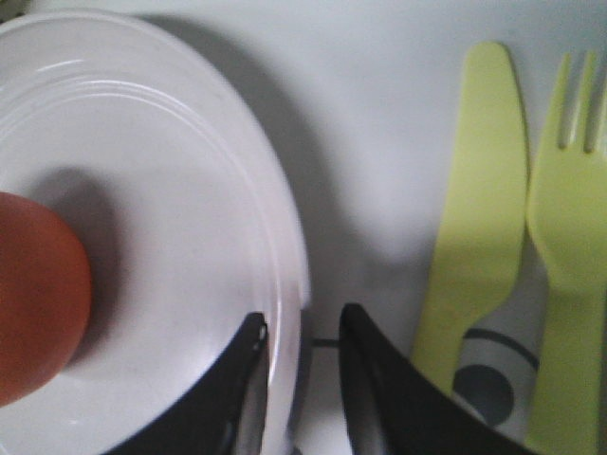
[INFO] lens-to-point at (52, 16) distance (mm): 165
[INFO] depth of the point at (479, 130) (mm): 131
[INFO] real distance the point at (380, 270) to the point at (370, 351) (mm): 52
[INFO] est. distance the point at (479, 130) to the point at (533, 419) (mm): 77
[INFO] closest between the point at (370, 351) and the point at (533, 419): point at (370, 351)
[INFO] the point at (510, 363) distance to camera (mm): 125
